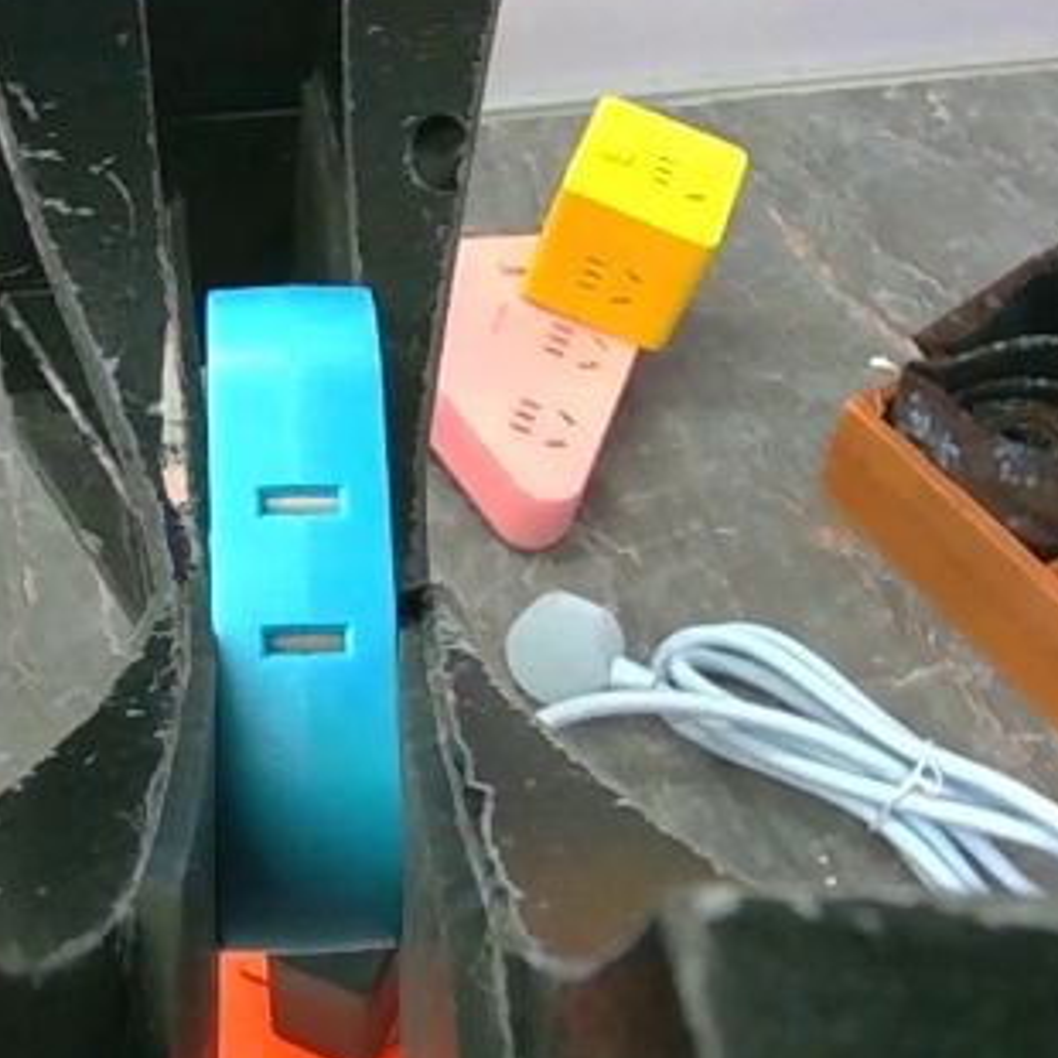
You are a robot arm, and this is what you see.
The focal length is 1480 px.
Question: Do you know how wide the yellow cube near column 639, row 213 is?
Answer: 6 cm

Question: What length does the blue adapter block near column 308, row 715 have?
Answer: 6 cm

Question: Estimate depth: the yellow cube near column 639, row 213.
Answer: 52 cm

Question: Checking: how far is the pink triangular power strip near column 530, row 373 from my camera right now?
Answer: 54 cm

